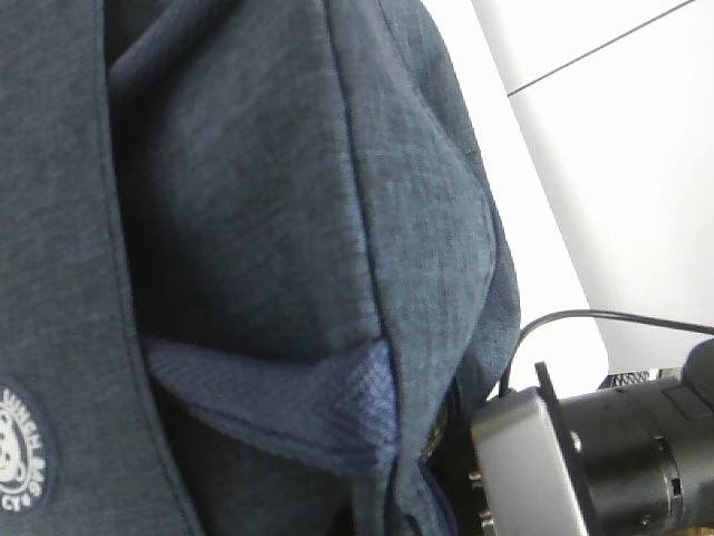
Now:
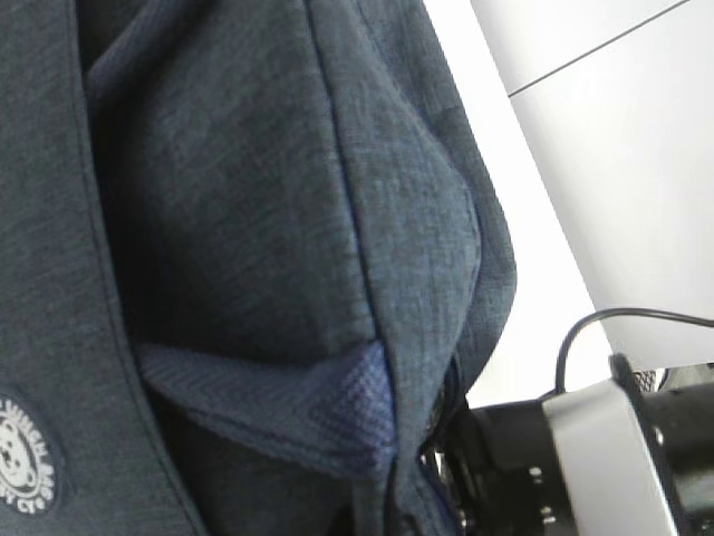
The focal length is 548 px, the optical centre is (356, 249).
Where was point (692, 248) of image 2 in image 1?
[690, 251]
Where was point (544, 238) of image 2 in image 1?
[542, 239]
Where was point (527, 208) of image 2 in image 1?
[524, 208]
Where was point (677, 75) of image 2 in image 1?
[678, 77]
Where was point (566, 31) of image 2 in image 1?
[567, 31]
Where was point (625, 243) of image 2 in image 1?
[622, 246]
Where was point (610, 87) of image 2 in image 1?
[611, 88]
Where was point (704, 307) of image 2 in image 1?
[701, 311]
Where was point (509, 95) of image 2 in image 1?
[508, 94]
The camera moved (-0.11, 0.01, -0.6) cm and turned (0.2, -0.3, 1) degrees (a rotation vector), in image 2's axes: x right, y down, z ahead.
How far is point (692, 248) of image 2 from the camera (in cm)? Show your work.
In image 1: (690, 251)
Lens distortion: small
With the camera's turn undone = (690, 251) rotated by (-0.2, 0.3, -1) degrees = (694, 247)
Disparity in x = 694 - 692 = 2 px, too small to triangulate
Depth by eye ≈ 63.2 cm
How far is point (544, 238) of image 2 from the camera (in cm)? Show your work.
In image 1: (542, 239)
Lens distortion: small
With the camera's turn undone = (542, 239) rotated by (-0.2, 0.3, -1) degrees = (545, 238)
Disparity in x = 545 - 544 = 1 px, too small to triangulate
Depth by eye ≈ 66.6 cm
